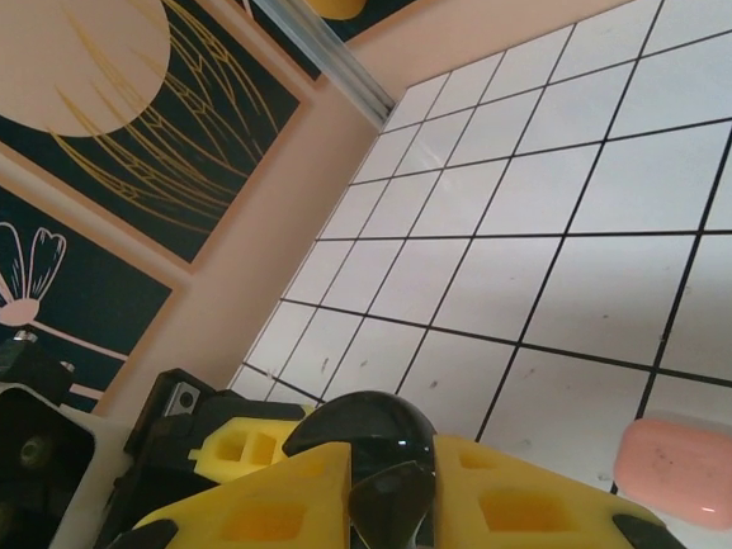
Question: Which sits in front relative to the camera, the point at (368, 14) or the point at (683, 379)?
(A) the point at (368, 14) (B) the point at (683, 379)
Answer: B

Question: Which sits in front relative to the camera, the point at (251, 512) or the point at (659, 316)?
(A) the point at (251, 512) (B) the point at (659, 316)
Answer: A

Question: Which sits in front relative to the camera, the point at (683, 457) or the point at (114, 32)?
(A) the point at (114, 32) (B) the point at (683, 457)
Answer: B

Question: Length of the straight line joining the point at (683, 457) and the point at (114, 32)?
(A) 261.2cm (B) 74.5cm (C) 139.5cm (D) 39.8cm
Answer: B

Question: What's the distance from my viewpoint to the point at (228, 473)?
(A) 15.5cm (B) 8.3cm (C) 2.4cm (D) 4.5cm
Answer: A

